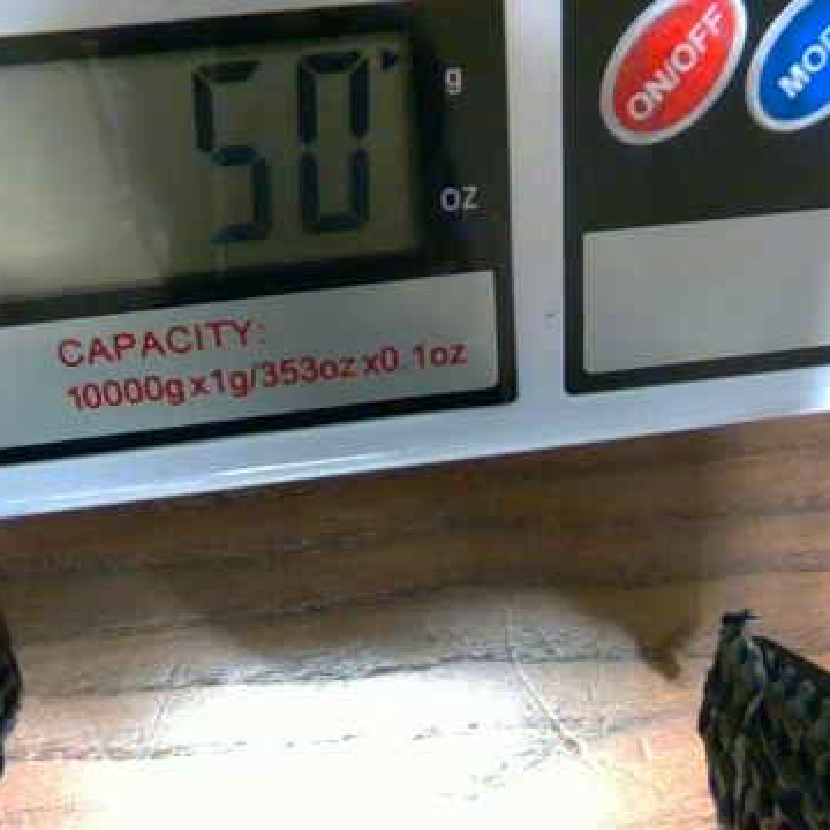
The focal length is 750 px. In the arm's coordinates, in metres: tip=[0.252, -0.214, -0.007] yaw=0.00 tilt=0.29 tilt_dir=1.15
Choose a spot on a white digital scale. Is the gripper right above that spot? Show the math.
White digital scale: at (197, 439)
Spot straight below the gripper: (349, 651)
Offset right in the image ≈ -0.018 m
Offset up in the image ≈ 0.034 m
Image right, in the arm's axes = (cos(yaw), sin(yaw)) = (cos(0.00), sin(0.00)) = (1.000, 0.000)
Image up, in the arm's axes = (-sin(yaw), cos(yaw)) = (0.000, 1.000)
Move = offset right · image right + offset up · image up = -0.018 · (1.000, 0.000) + 0.034 · (0.000, 1.000) = (-0.018, 0.034) m
Target = tip + move = (0.252, -0.214) + (-0.018, 0.034) = (0.234, -0.180) m
Distance to move = √((-0.018)² + 0.034²) = 0.038 m
Lined up (within 0.02 m)? 0.038 ≥ 0.02, so no
